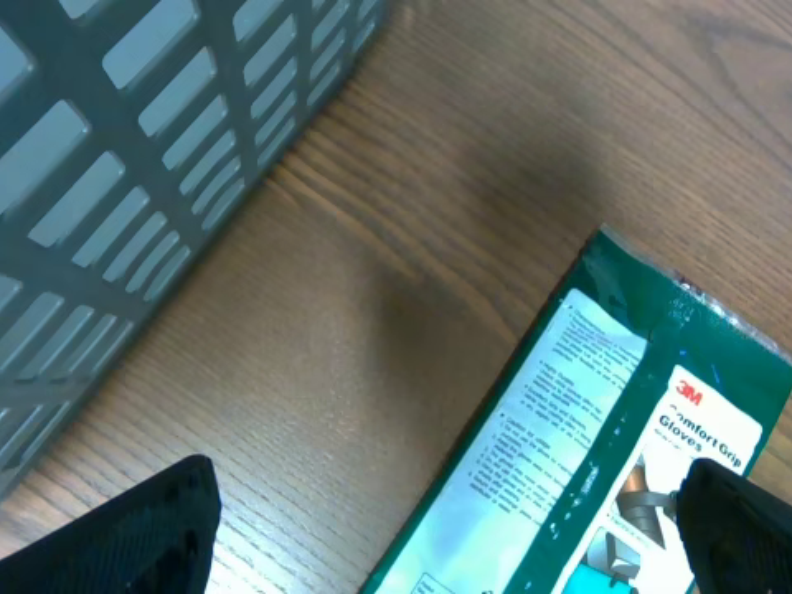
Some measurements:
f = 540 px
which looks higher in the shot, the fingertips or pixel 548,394 pixel 548,394
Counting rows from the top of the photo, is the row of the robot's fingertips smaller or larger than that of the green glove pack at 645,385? larger
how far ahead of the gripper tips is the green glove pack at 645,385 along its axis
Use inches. ~6.3 in
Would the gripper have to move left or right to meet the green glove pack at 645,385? right
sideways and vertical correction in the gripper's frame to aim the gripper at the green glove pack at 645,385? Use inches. right 4.1 in; down 3.6 in
